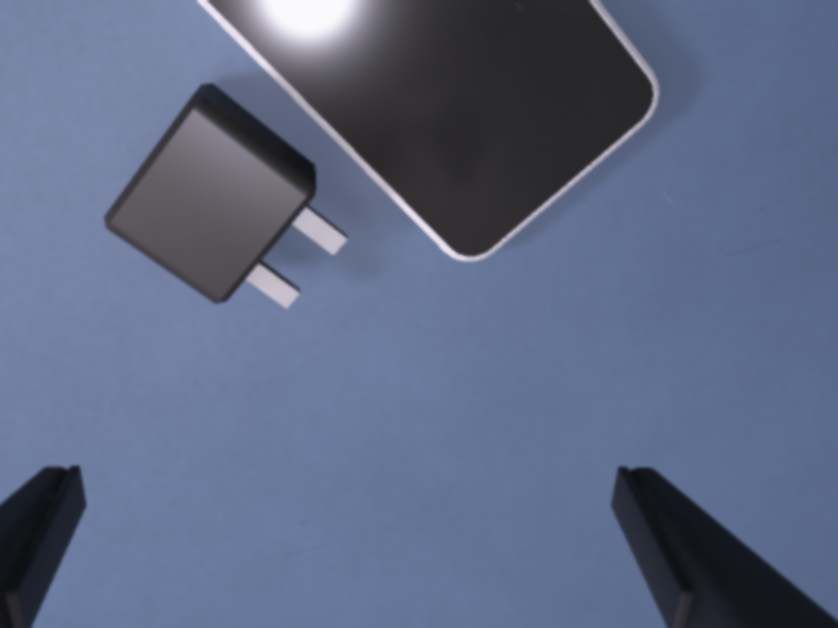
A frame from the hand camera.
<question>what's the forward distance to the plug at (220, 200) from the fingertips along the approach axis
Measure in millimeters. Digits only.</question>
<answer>83</answer>
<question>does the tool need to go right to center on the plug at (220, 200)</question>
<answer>no</answer>
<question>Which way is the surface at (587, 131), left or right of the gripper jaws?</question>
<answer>right</answer>
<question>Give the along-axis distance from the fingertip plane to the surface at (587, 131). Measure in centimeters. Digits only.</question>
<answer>10.2</answer>
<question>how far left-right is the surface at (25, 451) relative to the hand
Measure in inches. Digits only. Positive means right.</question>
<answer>-4.4</answer>
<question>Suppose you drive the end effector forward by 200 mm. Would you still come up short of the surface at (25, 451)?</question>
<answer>no</answer>
